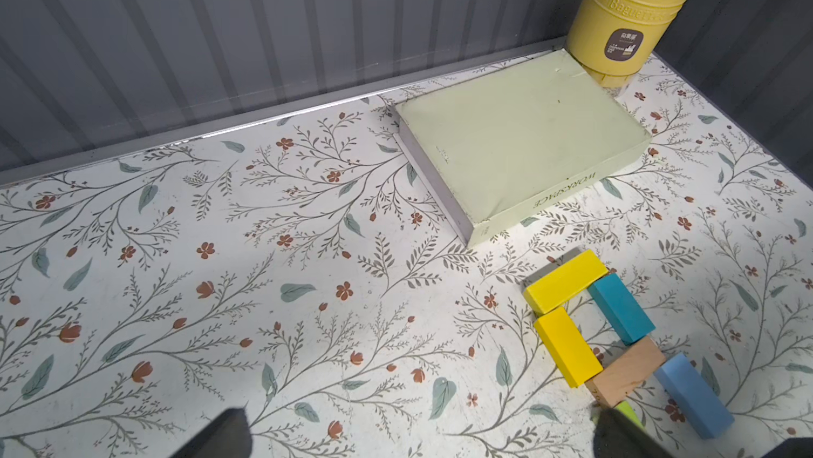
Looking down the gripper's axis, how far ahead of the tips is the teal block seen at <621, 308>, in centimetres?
Approximately 21.4 cm
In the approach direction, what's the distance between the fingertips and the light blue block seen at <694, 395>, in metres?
Approximately 0.153 m
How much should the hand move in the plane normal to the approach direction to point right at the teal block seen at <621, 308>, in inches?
Right: 7.6 in, then down: 5.6 in
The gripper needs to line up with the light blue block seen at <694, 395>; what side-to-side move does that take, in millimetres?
Right: 237 mm
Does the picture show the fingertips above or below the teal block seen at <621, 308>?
Below
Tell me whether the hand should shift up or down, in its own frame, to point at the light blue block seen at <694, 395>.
Down
